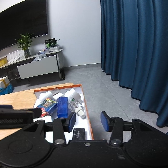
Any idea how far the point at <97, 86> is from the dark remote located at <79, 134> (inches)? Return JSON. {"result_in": 42.0}
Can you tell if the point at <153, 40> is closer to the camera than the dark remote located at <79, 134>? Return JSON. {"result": false}
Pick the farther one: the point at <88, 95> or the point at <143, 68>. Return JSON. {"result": "point at <88, 95>"}
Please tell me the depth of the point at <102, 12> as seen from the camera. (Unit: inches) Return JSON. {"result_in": 49.4}
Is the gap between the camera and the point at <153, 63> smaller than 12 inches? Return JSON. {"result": false}
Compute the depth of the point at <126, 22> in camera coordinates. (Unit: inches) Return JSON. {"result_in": 33.8}
